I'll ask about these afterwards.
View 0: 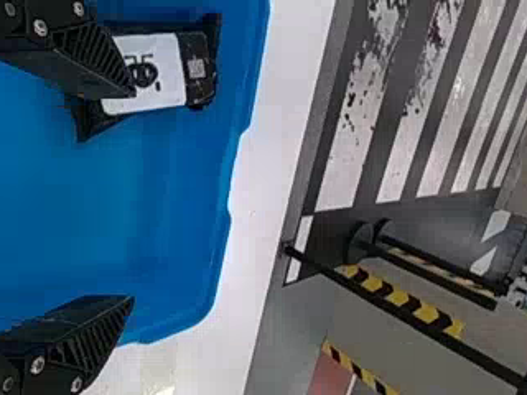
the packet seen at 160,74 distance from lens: 0.28 metres
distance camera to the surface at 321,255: 2.24 metres
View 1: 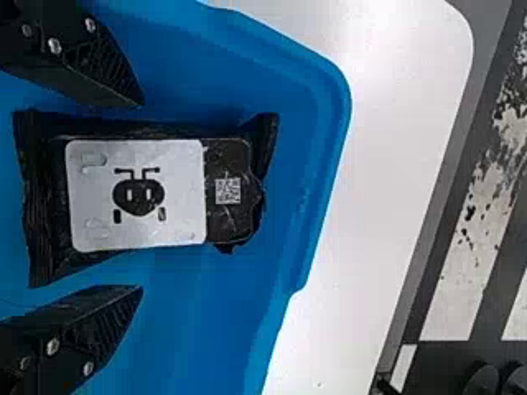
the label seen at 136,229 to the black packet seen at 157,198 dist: 0.02 metres
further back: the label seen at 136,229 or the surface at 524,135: the surface at 524,135
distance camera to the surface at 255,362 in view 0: 2.13 metres
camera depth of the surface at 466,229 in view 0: 4.78 metres
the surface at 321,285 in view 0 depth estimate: 2.37 metres
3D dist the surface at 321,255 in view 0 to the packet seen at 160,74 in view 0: 2.07 metres
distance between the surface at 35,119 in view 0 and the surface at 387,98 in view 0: 2.17 metres
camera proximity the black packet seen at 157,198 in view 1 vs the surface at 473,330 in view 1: the black packet seen at 157,198 in view 1
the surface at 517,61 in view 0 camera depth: 3.83 metres
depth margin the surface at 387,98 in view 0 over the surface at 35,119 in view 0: 1.89 metres
